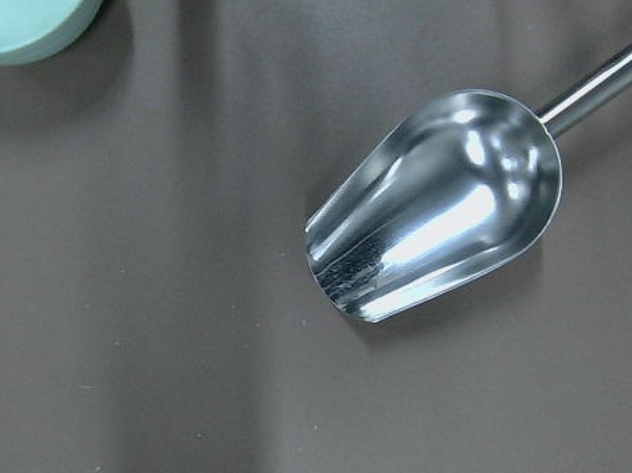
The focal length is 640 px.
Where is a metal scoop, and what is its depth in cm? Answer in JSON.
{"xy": [455, 194], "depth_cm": 36.7}
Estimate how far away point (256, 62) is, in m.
0.407
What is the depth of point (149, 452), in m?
0.395
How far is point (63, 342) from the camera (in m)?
0.403
